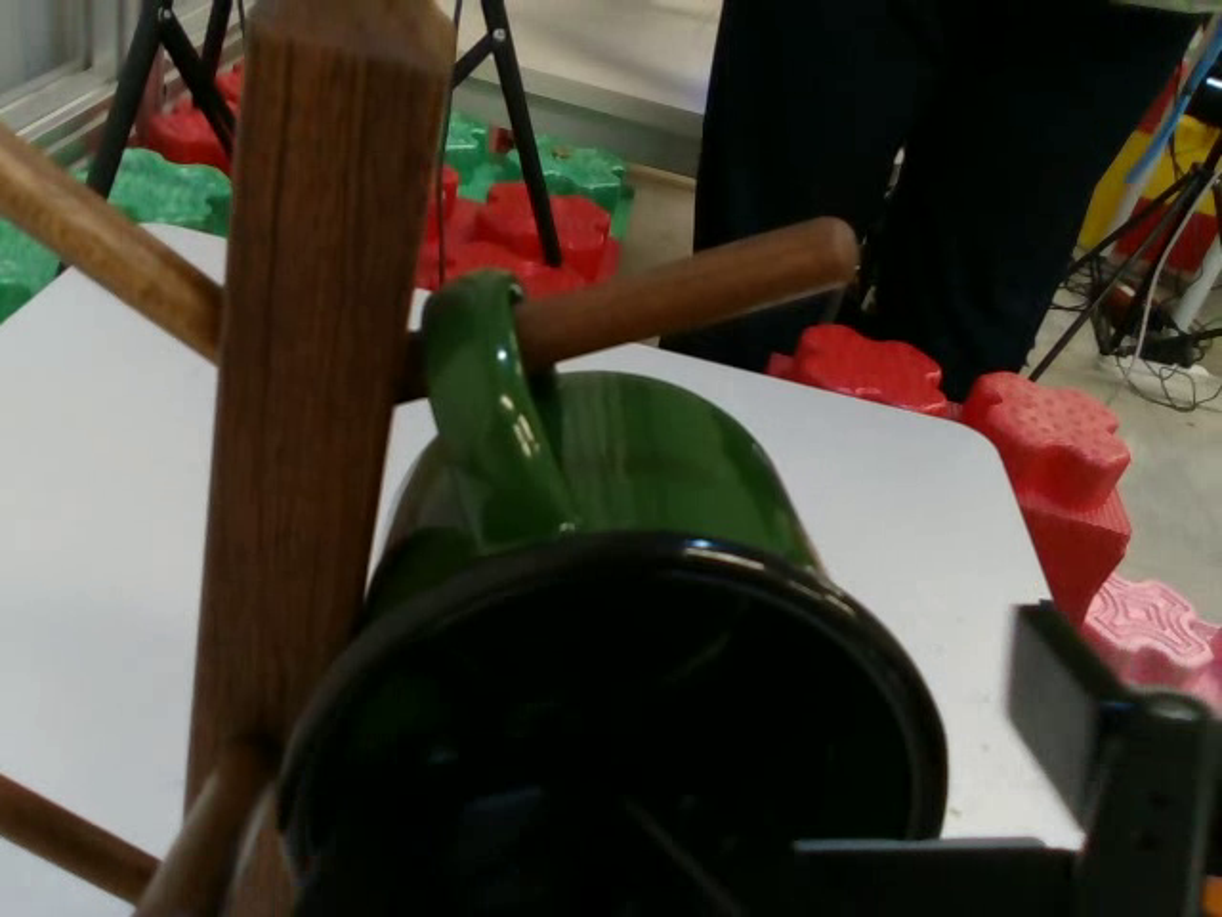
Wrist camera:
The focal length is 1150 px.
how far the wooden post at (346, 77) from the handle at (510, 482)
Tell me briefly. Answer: Roughly 5.1 cm.
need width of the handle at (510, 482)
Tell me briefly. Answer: Probably around 1.3 cm.
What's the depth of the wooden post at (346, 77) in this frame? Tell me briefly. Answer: That's 12.8 cm.
